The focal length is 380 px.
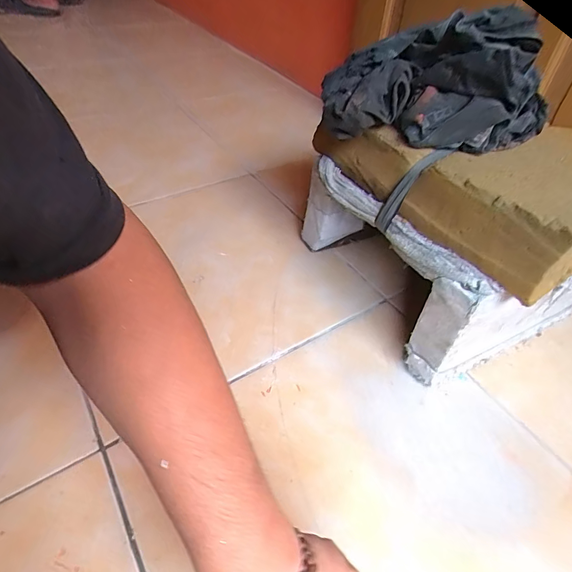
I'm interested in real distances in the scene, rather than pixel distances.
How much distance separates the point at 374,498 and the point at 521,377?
0.258m

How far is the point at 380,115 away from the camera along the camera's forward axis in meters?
0.417

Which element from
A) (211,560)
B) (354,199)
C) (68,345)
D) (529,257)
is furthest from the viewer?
(354,199)

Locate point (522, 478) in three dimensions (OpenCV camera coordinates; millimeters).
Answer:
(251, 205, 405)

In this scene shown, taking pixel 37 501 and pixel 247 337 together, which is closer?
pixel 37 501

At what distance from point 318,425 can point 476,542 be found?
0.582 feet

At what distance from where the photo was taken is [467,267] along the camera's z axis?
1.227ft

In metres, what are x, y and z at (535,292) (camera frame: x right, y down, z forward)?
(0.221, 0.005, 0.337)

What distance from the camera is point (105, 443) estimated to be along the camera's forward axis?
0.390 m

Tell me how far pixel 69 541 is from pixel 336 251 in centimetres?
49.0

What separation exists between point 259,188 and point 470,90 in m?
0.452

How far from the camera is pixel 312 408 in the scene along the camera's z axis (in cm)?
43.2

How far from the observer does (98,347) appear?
0.616 ft

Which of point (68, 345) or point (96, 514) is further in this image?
point (96, 514)

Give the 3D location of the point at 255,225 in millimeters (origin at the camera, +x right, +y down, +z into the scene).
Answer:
(-56, -110, 688)

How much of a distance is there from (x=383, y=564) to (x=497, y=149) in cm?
42.3

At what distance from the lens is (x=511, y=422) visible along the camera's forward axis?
0.447 meters

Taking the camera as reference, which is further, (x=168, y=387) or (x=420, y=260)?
(x=420, y=260)

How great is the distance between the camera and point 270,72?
1295 mm

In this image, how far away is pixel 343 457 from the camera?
0.396m

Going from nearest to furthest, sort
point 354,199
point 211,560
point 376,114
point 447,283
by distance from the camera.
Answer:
point 211,560 < point 447,283 < point 376,114 < point 354,199

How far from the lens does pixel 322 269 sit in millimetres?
610

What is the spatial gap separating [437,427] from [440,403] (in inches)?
1.24
